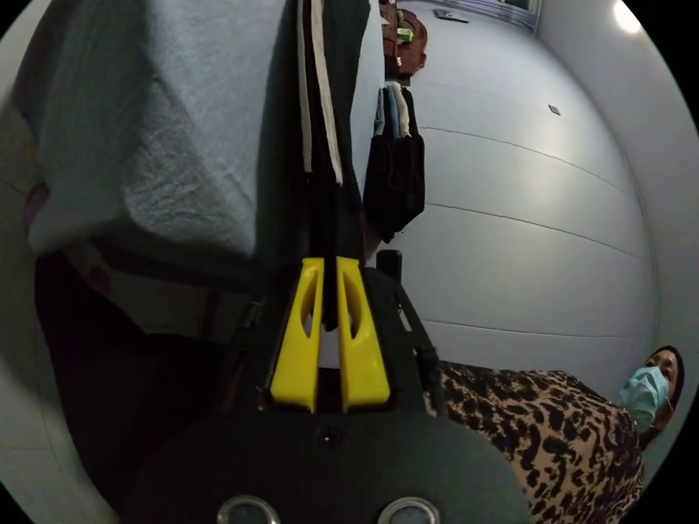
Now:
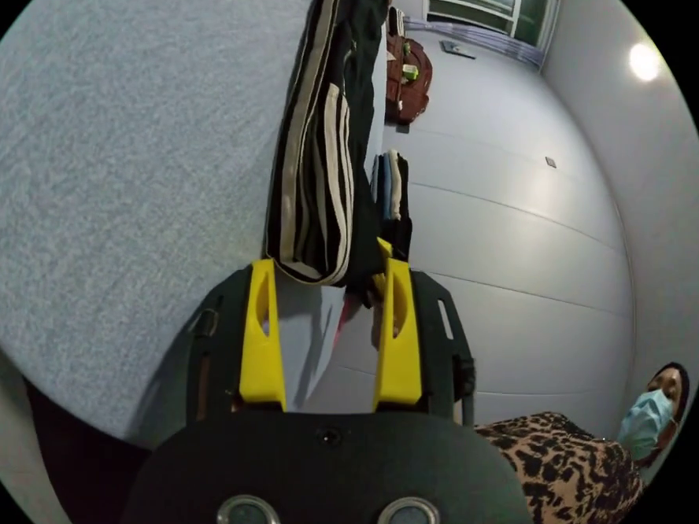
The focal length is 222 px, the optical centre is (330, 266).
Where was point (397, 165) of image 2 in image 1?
[401, 95]
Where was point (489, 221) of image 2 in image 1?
[497, 159]
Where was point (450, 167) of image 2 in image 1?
[453, 112]
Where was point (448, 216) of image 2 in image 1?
[456, 154]
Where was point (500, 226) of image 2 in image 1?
[509, 163]
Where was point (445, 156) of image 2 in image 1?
[447, 103]
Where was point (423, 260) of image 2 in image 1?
[435, 194]
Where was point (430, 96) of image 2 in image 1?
[428, 54]
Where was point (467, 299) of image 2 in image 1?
[485, 232]
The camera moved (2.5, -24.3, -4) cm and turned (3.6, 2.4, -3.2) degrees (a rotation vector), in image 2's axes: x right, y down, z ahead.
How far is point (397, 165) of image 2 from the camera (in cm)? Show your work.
In image 1: (401, 95)
Lens distortion: too large to triangulate
Estimated depth ≈ 83.5 cm
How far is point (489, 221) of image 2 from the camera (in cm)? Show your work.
In image 1: (497, 159)
Lens distortion: too large to triangulate
Estimated depth ≈ 111.8 cm
